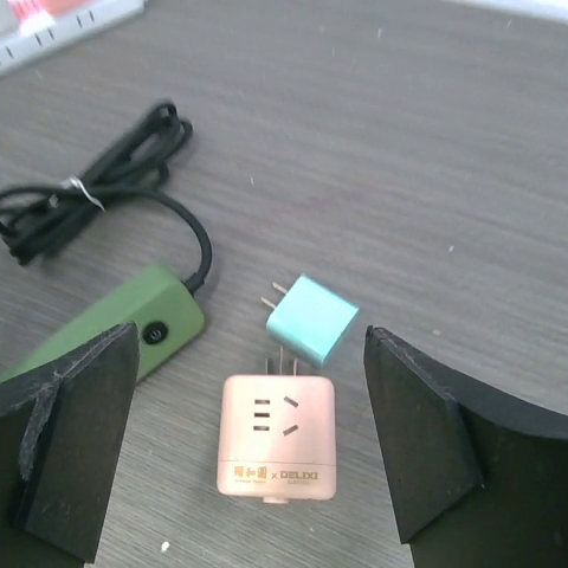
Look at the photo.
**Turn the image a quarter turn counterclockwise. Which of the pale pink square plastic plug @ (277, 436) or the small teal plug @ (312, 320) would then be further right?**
the pale pink square plastic plug

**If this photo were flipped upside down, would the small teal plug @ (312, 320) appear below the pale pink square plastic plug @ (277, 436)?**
yes

